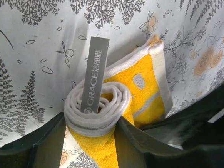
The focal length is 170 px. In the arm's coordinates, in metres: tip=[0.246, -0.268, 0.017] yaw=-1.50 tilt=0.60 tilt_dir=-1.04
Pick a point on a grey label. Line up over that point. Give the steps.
Grey label: at (94, 75)
Where the gripper would land: (88, 115)
Error right in the picture ≈ 0.001 m
Error up in the picture ≈ 0.044 m
Picture right, in the arm's axes = (cos(yaw), sin(yaw)) = (cos(-1.50), sin(-1.50)) = (0.071, -0.997)
Picture up, in the arm's axes = (-sin(yaw), cos(yaw)) = (0.997, 0.071)
Move = error right · picture right + error up · picture up = 0.001 · (0.071, -0.997) + 0.044 · (0.997, 0.071) = (0.044, 0.002) m
New position = tip + move = (0.246, -0.268) + (0.044, 0.002) = (0.290, -0.266) m
Length of the move = √(0.044² + 0.002²) = 0.044 m
Lined up already (within 0.02 m)? 0.044 ≥ 0.02, so no
